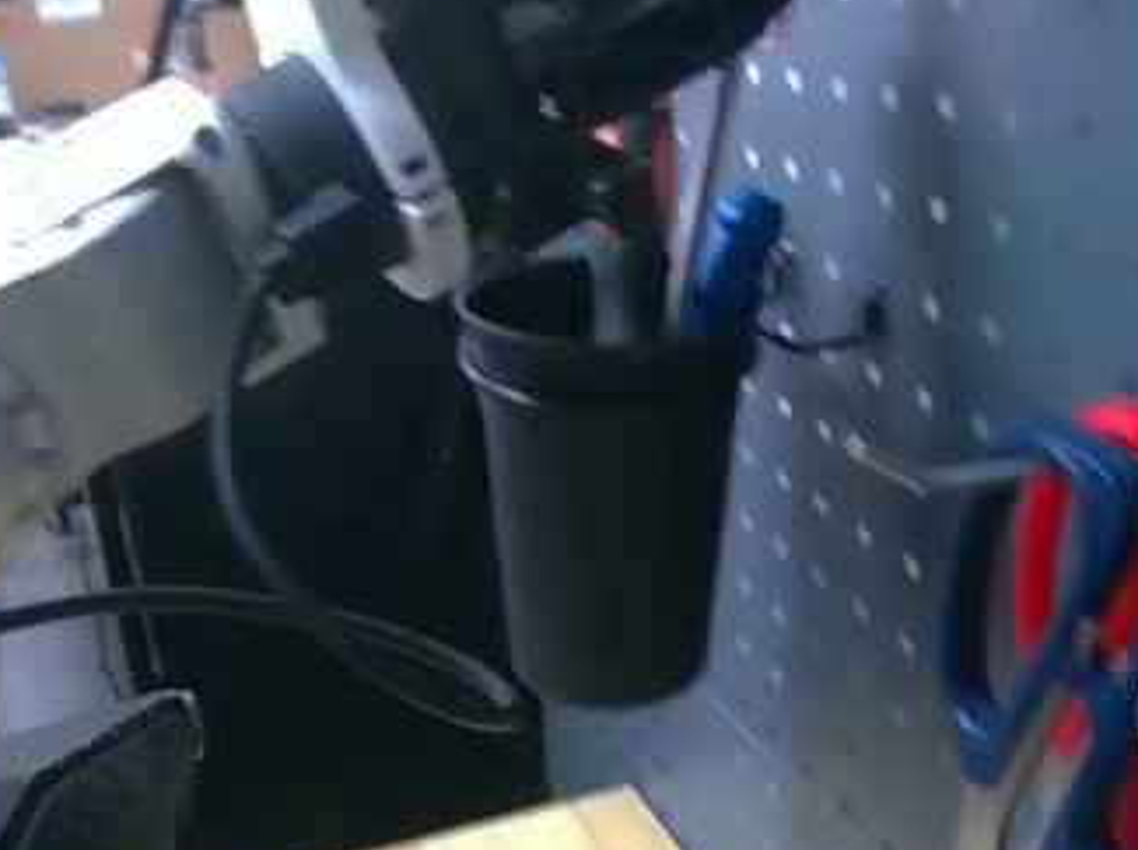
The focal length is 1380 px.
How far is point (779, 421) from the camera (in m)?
0.428
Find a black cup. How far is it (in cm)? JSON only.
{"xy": [554, 414], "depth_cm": 34.3}
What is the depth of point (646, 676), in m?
0.388
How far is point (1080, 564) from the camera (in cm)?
24.2
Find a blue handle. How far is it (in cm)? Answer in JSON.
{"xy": [1108, 477], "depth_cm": 23.2}
